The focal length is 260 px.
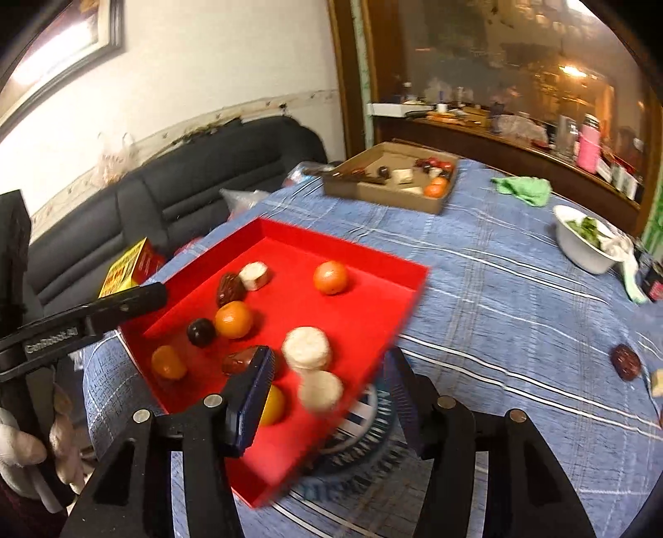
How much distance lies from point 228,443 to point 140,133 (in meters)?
1.408

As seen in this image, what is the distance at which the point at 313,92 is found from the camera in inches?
48.62

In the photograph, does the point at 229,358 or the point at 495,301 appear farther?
the point at 495,301

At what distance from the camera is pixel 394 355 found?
10.3cm

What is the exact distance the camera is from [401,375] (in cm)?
9.0

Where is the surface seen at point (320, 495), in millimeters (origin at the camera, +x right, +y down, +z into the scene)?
(-5, 135, 122)

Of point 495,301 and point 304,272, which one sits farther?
point 304,272

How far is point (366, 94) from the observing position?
1.122 m

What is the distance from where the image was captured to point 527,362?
167 millimetres

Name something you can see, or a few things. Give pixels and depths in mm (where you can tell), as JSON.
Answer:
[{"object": "white bowl", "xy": [588, 248]}, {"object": "green rag", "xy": [522, 184], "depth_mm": 400}, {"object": "blurred white chunk", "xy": [321, 391], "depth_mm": 149}, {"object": "dark plum", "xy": [201, 332], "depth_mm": 209}, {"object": "pale chunk", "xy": [656, 382]}, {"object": "date", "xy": [625, 362]}]

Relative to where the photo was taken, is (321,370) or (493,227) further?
(493,227)

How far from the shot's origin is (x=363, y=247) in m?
0.256

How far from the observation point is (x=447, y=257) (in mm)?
281

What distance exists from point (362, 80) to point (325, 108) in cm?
33.7

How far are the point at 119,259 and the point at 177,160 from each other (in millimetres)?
500

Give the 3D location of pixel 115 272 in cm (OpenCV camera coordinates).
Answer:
(-79.2, -4.8, 70.6)

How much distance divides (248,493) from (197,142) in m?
1.292

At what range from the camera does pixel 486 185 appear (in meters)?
0.454
